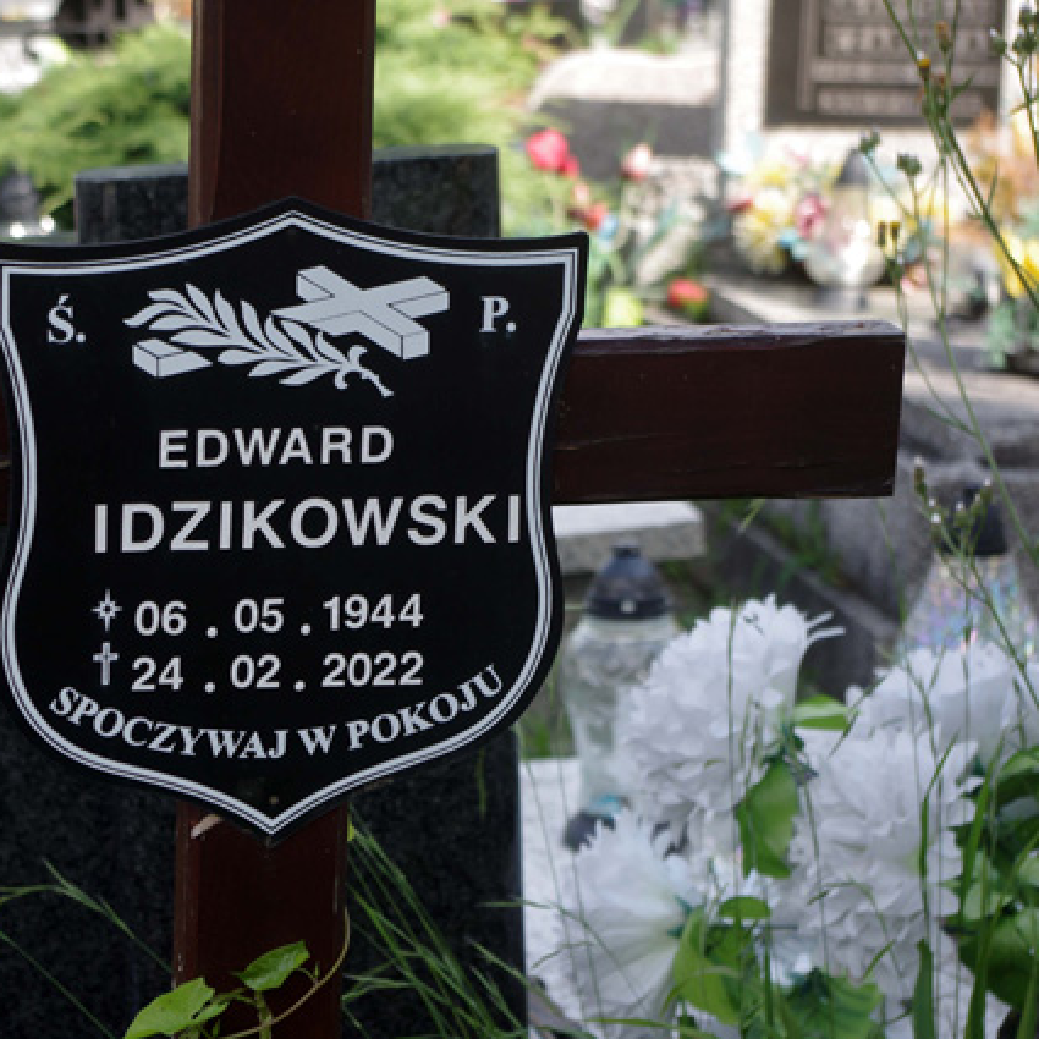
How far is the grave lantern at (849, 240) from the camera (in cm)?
525.0
